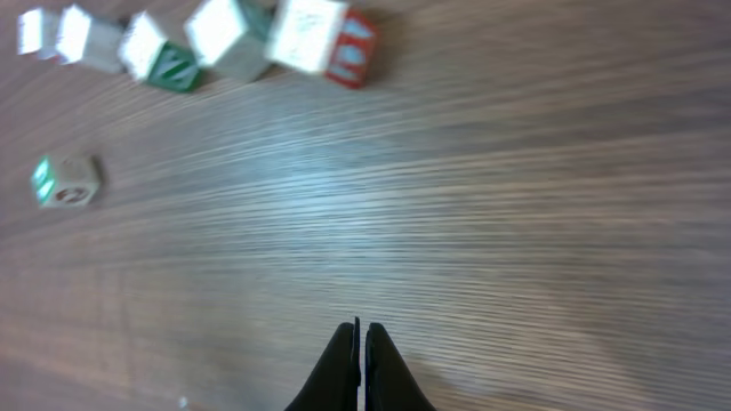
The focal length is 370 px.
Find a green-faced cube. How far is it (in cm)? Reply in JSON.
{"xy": [64, 180], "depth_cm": 27.4}
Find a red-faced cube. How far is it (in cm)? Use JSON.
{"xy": [323, 33], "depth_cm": 15.2}
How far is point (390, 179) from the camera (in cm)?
17.2
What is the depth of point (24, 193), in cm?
36.3
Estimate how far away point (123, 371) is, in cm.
28.3
